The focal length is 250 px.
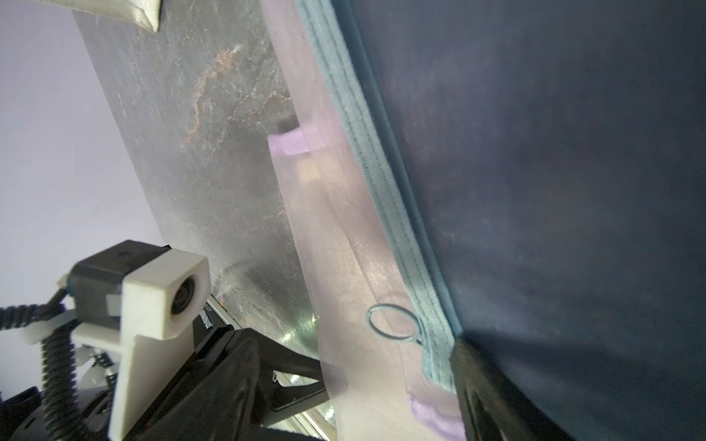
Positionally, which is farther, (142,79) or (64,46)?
(64,46)

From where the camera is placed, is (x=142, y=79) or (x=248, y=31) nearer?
(x=248, y=31)

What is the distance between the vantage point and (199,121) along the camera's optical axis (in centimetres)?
20.6

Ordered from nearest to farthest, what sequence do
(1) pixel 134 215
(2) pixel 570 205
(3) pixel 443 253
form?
(2) pixel 570 205 → (3) pixel 443 253 → (1) pixel 134 215

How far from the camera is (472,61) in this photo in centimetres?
6.5

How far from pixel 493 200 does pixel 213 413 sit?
100mm

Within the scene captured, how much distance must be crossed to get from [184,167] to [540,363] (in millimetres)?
337

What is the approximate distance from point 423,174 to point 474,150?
0.017 m

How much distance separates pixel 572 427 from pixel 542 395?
12 millimetres

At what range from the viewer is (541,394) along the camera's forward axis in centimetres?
8.1

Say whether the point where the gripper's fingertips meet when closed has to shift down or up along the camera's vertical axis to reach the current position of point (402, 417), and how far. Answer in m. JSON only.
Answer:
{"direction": "down", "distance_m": 0.055}

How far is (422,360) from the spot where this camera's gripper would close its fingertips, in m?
0.032

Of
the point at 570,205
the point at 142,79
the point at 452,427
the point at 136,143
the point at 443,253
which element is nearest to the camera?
the point at 570,205

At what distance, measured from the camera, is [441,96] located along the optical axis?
0.234 ft

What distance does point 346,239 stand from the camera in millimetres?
121

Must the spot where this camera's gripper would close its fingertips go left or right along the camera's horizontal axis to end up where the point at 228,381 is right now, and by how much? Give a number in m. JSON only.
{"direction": "left", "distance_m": 0.041}

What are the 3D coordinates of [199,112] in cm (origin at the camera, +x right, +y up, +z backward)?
(-12.4, 7.7, -20.0)

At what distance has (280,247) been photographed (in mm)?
181

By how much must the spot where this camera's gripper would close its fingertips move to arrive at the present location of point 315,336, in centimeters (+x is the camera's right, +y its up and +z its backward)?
(-3.0, -3.6, -9.5)

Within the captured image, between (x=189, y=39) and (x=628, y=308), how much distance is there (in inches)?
9.90

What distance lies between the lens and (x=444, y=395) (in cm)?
11.0

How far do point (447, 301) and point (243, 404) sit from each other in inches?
3.21

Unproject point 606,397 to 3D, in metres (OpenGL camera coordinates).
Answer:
(0.072, -0.049, -0.070)

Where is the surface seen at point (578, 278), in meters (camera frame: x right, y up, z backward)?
(0.060, -0.016, -0.066)

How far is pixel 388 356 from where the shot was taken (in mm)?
128

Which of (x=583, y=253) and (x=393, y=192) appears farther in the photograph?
(x=393, y=192)

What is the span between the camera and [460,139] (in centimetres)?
7.2
